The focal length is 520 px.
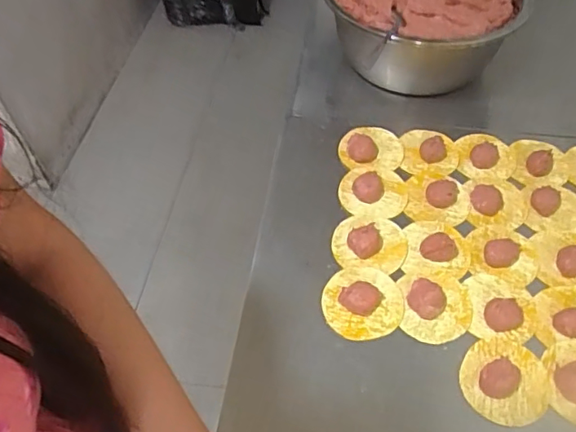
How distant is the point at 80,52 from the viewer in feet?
6.867

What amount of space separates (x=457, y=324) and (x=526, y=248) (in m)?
0.130

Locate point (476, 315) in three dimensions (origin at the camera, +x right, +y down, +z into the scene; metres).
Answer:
(0.197, 0.104, 0.536)

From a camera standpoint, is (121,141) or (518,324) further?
(121,141)

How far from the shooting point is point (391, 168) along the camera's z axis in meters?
0.662

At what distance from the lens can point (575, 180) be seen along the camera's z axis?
2.086ft

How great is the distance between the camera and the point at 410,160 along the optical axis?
666 millimetres

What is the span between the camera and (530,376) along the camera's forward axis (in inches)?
19.46

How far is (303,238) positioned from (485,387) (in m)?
0.247

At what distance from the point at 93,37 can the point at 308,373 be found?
6.532 feet

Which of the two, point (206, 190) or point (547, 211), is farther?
point (206, 190)

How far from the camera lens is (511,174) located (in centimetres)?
65.3

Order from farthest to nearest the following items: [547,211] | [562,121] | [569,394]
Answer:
[562,121]
[547,211]
[569,394]

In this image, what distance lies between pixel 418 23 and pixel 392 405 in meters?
0.485

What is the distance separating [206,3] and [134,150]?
0.680 m

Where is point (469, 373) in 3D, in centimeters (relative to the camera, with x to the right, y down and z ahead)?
(17.7, 15.3, 49.8)

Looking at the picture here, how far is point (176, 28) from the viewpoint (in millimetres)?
2252

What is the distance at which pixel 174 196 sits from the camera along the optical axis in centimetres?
231.4

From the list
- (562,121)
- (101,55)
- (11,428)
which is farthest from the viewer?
(101,55)

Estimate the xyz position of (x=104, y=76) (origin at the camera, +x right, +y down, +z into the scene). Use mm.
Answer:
(-724, -558, 2130)

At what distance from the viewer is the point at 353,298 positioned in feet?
1.753

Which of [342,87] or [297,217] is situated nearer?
[297,217]

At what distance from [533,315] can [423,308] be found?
0.117m
